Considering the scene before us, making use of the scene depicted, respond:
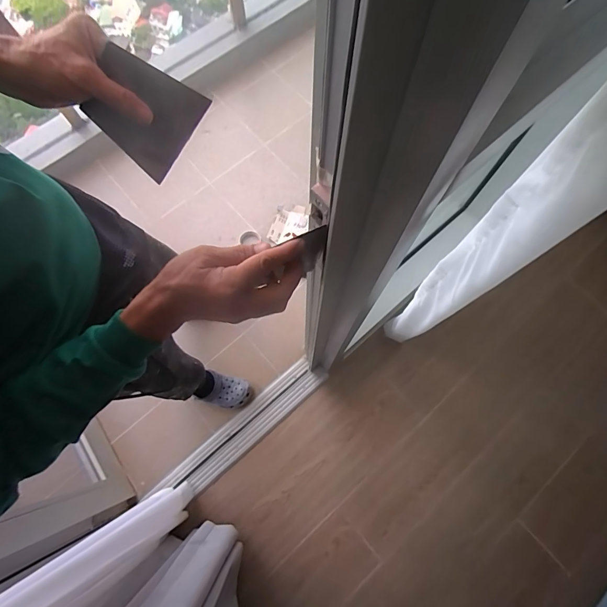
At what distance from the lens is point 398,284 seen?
4.184ft

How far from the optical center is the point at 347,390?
1.281m

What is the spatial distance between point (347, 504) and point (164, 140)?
1123 millimetres

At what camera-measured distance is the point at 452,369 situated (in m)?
1.257

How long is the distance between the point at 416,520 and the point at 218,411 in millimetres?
742

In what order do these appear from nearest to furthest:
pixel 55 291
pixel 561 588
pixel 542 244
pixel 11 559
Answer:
pixel 55 291, pixel 542 244, pixel 11 559, pixel 561 588

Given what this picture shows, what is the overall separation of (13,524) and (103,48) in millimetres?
876

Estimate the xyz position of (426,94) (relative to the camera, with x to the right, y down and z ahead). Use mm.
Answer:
(182, -309, 542)

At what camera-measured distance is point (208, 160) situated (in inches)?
61.40

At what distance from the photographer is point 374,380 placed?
1.287 metres

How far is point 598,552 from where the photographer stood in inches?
41.18

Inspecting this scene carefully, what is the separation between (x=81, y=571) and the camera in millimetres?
593

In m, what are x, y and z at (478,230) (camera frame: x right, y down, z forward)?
(0.315, -0.131, 0.660)

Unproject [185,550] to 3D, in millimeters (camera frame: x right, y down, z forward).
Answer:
(-294, 616, 913)

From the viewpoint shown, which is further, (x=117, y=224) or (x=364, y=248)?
(x=364, y=248)

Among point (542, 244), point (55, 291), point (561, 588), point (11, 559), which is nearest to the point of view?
point (55, 291)

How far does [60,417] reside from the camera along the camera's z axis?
34.1 centimetres

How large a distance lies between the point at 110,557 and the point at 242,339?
2.642 feet

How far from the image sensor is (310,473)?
46.48 inches

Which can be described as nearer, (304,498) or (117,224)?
(117,224)

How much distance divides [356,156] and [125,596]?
42.41 inches

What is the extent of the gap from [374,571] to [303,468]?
347 millimetres
